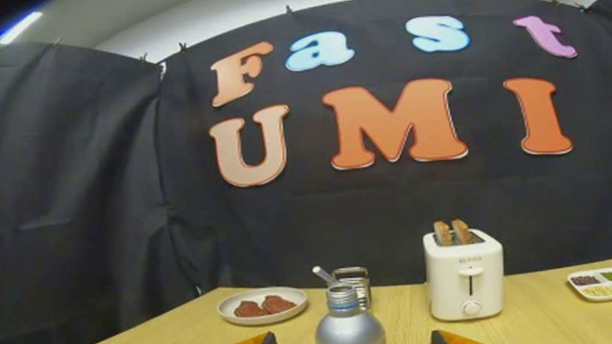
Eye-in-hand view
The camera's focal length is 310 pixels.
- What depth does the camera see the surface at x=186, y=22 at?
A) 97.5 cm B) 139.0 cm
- B
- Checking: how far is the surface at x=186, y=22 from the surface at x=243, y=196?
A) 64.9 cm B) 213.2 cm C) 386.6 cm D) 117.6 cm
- D
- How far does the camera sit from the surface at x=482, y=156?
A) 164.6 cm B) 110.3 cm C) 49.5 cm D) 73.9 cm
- D
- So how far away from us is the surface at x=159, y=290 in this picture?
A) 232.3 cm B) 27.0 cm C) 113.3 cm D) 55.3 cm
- C
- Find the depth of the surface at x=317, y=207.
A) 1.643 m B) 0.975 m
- B
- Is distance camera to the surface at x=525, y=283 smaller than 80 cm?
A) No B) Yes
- B
